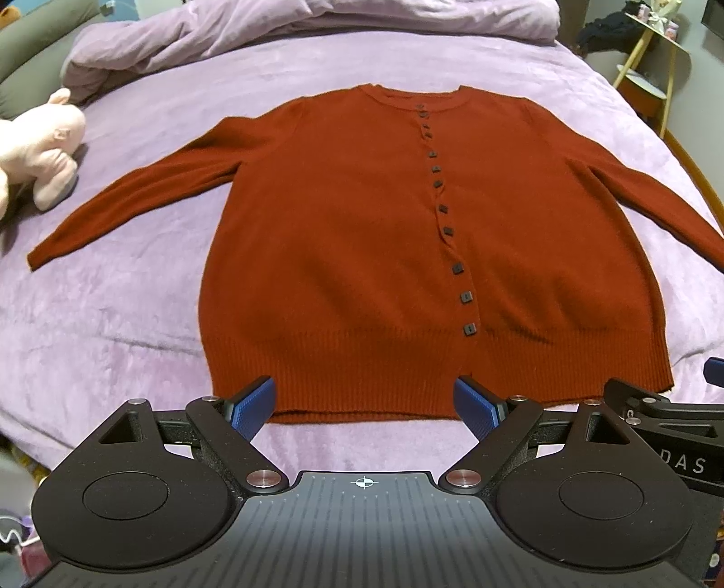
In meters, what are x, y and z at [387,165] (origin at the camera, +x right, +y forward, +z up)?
(0.028, 0.378, 0.157)

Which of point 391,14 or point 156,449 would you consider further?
point 391,14

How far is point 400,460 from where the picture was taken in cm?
23.6

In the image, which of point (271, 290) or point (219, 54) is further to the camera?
point (219, 54)

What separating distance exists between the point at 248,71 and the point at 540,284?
28.27 inches

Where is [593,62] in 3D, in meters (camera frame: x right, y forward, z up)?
(1.610, 1.493, 1.649)

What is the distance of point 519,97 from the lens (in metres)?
0.456

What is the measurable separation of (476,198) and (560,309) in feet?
0.494

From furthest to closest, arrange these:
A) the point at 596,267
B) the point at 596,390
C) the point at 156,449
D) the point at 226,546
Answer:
the point at 596,267, the point at 596,390, the point at 156,449, the point at 226,546

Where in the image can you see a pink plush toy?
(40,149)

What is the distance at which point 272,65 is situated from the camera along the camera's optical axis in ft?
1.979

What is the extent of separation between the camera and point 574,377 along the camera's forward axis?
25.1 cm

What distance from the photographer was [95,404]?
0.252 metres

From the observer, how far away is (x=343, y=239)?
0.319m

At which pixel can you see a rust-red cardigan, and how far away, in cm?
[343, 235], 32.2 cm

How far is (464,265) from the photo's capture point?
11.67 inches

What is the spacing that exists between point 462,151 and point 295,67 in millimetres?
445

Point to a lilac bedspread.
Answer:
(135,326)

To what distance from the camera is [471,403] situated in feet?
0.371

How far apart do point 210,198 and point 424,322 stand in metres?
0.302
